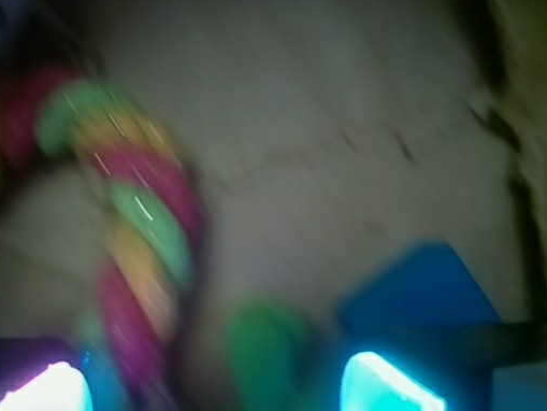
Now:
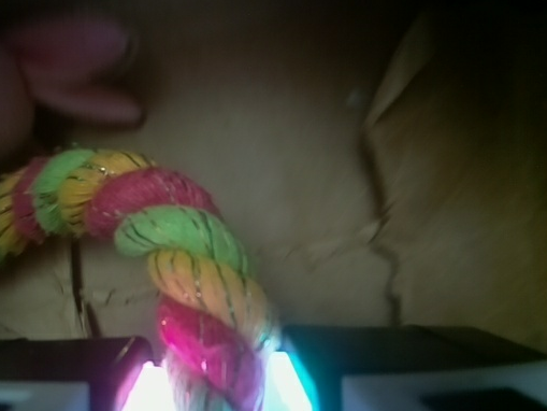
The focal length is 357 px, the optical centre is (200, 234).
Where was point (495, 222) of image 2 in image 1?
out of view
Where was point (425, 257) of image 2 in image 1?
out of view
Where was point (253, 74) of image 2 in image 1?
out of view
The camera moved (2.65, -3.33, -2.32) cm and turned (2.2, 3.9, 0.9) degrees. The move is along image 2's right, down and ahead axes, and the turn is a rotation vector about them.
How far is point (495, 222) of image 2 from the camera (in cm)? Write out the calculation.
Match in image 1: out of view, so can't triangulate
Depth by eye ≈ 11.3 cm
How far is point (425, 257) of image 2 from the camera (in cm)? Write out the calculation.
Match in image 1: out of view, so can't triangulate
Depth by eye ≈ 11.6 cm
